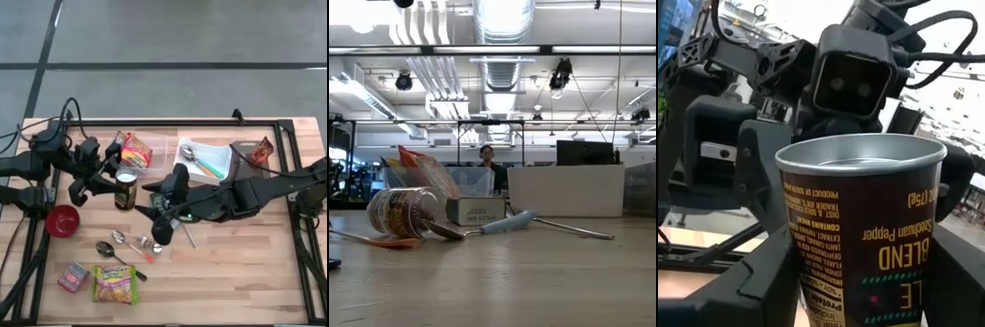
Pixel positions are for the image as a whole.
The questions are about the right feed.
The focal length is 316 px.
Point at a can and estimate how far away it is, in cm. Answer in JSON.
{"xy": [866, 241], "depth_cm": 7.6}
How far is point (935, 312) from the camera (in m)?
0.080
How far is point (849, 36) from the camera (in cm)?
19.5
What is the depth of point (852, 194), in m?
0.071
